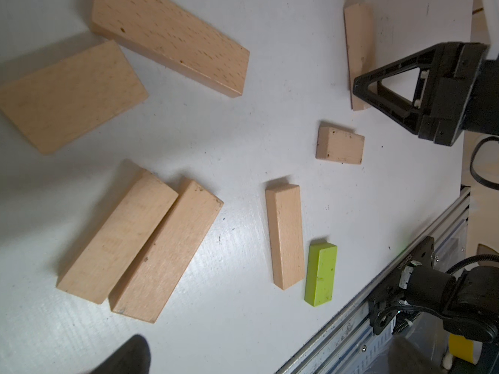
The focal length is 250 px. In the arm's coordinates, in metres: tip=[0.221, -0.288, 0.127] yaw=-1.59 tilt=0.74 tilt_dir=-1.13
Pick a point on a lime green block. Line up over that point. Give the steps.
Lime green block: pixel (323, 252)
Going straight down, the gripper lands at: (179, 270)
Offset right in the picture ~ 0.147 m
Offset up in the picture ~ -0.019 m (measured parallel to the ground, though from here the point appears above the landing spot)
Picture right, in the arm's axes = (cos(yaw), sin(yaw)) = (cos(-1.59), sin(-1.59)) = (-0.019, -1.000)
Picture up, in the arm's axes = (-sin(yaw), cos(yaw)) = (1.000, -0.019)
Move = offset right * picture right + offset up * picture up = 0.147 * (-0.019, -1.000) + (-0.019) * (1.000, -0.019) = (-0.022, -0.147) m
Target = tip + move = (0.221, -0.288) + (-0.022, -0.147) = (0.199, -0.435) m
Length of the move = sqrt((-0.022)**2 + (-0.147)**2) = 0.149 m
Lined up to begin with (within 0.02 m)? 0.149 >= 0.02, so no
